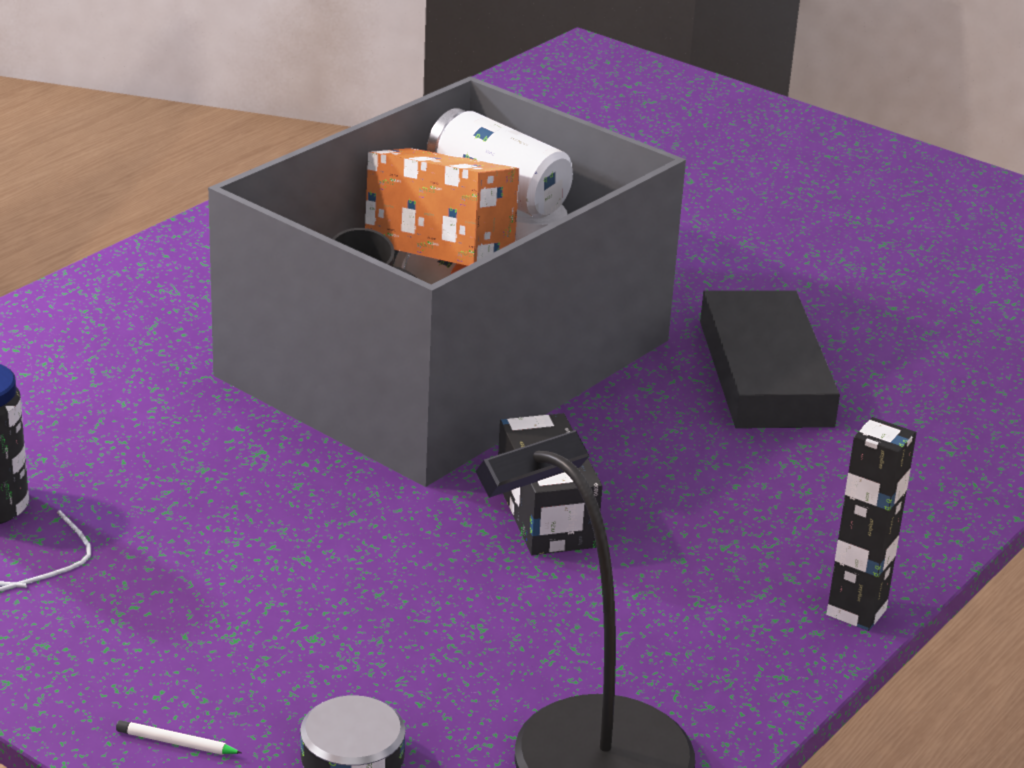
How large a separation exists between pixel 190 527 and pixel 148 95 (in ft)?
10.090

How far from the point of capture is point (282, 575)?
6.564 feet

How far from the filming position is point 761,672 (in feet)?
6.277

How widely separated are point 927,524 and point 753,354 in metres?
0.289

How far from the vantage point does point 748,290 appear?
7.951ft

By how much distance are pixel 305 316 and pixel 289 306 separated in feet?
0.073

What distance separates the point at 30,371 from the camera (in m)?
2.284

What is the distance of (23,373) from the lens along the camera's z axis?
228.0 centimetres

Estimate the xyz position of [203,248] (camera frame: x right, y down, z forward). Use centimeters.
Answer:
(-35.8, -15.7, 253.4)

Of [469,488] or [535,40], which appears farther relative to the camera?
[535,40]

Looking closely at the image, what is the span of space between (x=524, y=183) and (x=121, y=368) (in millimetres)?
467

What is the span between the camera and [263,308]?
2.195 meters

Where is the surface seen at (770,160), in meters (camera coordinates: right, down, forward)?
(0.333, -0.288, 2.812)

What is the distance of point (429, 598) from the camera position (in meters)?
1.982

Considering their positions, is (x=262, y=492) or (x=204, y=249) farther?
(x=204, y=249)

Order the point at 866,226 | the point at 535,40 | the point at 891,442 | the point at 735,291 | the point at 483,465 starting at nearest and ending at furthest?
the point at 483,465 < the point at 891,442 < the point at 735,291 < the point at 866,226 < the point at 535,40

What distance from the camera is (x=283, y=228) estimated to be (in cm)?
212.7
